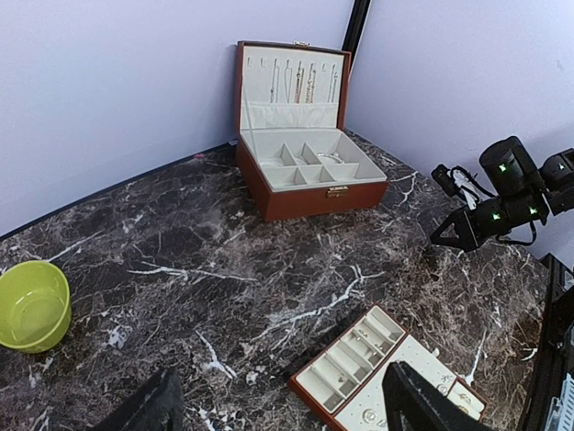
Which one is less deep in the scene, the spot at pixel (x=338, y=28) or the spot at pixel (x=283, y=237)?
The spot at pixel (x=283, y=237) is nearer the lens.
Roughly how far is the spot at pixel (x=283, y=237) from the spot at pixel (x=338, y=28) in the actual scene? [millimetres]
About 572 millimetres, straight-line.
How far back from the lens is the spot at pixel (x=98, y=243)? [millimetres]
About 387 millimetres from the camera.
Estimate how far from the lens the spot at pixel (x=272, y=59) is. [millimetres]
528 millimetres or so.
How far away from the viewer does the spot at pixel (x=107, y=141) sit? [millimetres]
I'd say 446 millimetres.
